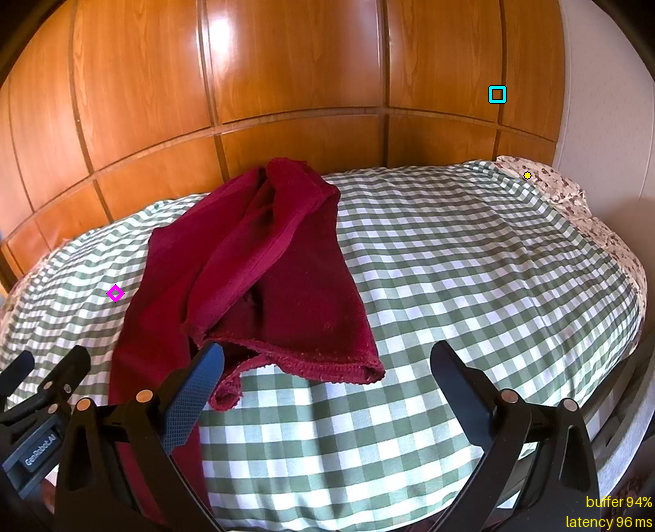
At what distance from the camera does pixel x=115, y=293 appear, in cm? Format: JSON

{"value_cm": 26.0}

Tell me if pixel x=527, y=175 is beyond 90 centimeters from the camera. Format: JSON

{"value": false}

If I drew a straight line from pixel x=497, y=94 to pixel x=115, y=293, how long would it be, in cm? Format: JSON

{"value_cm": 96.8}

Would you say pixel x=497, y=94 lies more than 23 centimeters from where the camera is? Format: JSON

{"value": true}

